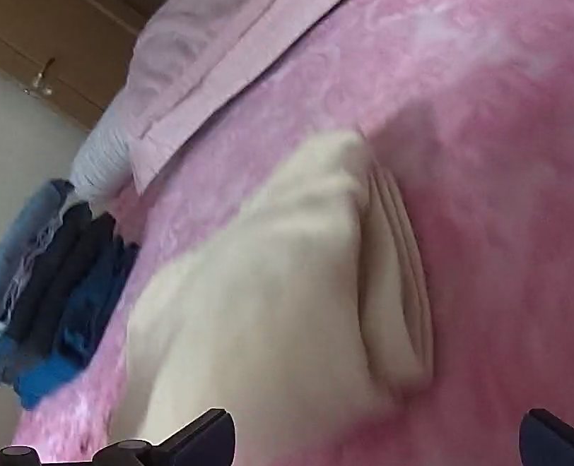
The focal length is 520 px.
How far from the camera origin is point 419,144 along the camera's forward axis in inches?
13.15

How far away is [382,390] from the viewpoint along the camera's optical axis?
0.658 ft

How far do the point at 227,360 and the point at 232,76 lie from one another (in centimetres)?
54.5

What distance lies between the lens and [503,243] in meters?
0.22

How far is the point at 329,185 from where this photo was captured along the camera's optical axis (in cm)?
28.2

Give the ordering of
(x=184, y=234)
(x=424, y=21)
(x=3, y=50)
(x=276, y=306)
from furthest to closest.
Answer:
(x=3, y=50), (x=184, y=234), (x=424, y=21), (x=276, y=306)

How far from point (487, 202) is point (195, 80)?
0.58 meters

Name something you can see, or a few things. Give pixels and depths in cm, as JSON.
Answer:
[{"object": "pillows", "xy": [205, 34], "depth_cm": 72.2}]

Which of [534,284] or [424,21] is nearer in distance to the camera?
[534,284]

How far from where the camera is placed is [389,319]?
0.21m

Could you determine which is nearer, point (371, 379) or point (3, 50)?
point (371, 379)

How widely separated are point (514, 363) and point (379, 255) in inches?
3.31

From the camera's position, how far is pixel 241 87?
2.387 feet

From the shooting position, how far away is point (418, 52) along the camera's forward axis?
42.8 centimetres

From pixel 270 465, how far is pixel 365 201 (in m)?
0.14

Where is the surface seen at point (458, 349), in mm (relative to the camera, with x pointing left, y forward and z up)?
(-70, 202, -48)

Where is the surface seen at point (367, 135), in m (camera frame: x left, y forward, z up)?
(-0.063, 0.410, 0.079)

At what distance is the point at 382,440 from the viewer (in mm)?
204
